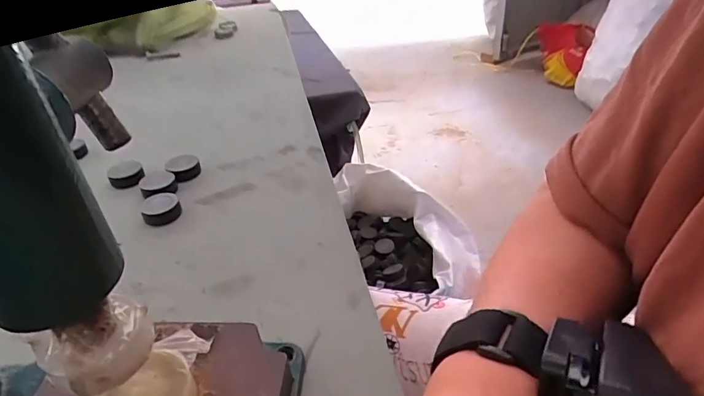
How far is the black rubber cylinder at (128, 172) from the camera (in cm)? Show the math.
Opposite edges: (106, 174), (144, 174)
True span ≈ 3.7 cm
Span in pixels = 144 - 106 = 38 px
Focal length ≈ 460 px
Distance from the camera = focal length * true span / span in pixels = 460 * 3.7 / 38 = 44.8 cm
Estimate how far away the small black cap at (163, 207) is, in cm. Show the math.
Opposite edges: (140, 209), (181, 209)
True span ≈ 3.6 cm
Span in pixels = 181 - 140 = 41 px
Distance from the camera = focal length * true span / span in pixels = 460 * 3.6 / 41 = 40.4 cm
